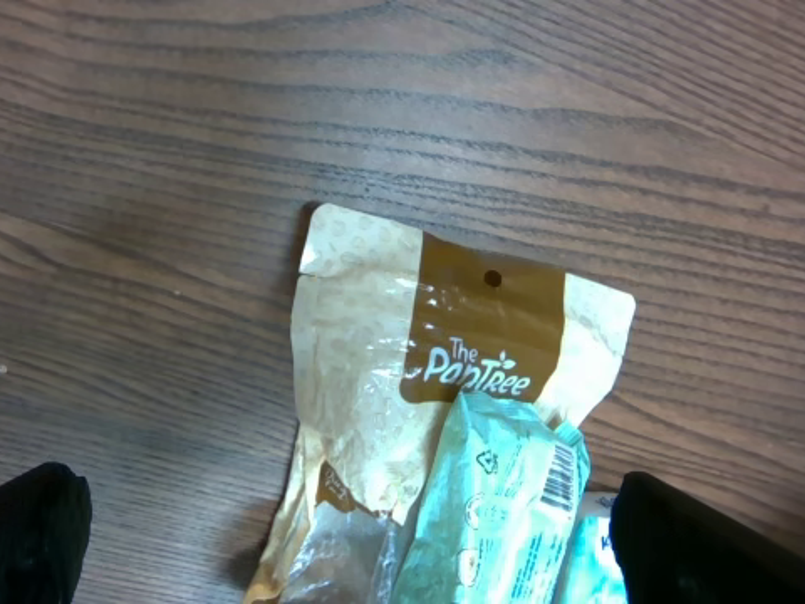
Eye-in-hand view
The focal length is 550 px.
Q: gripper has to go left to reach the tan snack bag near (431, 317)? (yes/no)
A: no
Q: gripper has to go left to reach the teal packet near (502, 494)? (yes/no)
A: no
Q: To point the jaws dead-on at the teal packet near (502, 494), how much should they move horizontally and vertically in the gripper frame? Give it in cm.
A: right: 5.8, down: 7.9
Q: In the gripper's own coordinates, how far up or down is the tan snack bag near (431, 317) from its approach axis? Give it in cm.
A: down: 2.1
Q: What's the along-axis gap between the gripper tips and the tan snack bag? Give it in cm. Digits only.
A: 10.7
